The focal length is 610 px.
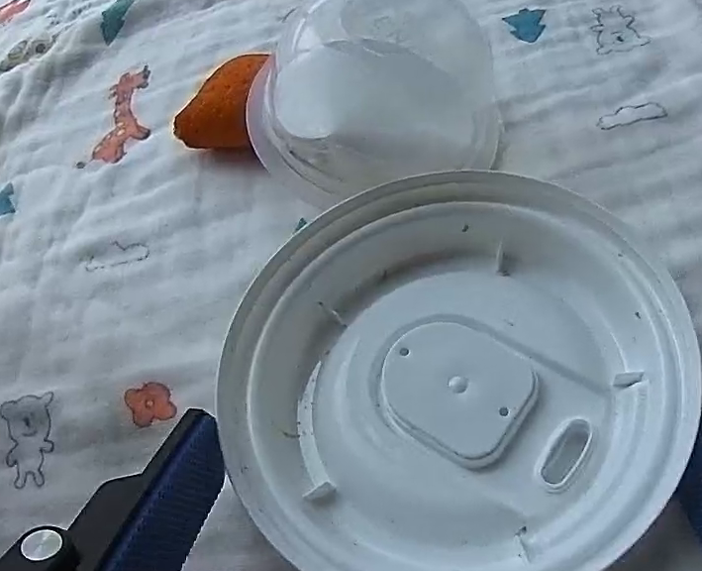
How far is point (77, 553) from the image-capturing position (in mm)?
74

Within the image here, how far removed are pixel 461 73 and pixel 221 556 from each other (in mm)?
126

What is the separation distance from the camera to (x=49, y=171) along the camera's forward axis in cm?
20.0

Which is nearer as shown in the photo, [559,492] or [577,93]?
[559,492]

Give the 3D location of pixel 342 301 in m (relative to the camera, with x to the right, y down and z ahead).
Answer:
(-0.002, 0.004, 0.138)

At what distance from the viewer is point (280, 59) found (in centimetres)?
15.2

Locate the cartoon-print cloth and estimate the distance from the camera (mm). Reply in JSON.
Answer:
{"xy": [642, 28], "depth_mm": 175}

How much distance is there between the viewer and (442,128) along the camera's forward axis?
14.7 cm

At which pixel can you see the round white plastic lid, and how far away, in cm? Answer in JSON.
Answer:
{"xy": [458, 385], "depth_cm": 12.4}

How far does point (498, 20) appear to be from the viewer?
0.190m

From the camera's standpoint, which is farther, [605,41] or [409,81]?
[605,41]

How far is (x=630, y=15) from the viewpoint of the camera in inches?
7.07

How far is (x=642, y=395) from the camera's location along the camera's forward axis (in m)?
0.110

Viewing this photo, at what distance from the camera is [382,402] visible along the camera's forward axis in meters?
0.127

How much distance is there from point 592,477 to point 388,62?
0.103m

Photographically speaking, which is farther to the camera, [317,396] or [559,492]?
[317,396]

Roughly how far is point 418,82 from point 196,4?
0.143 metres

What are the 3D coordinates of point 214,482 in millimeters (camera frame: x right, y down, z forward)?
(-28, 38, 114)

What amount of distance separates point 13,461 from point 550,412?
0.453 ft
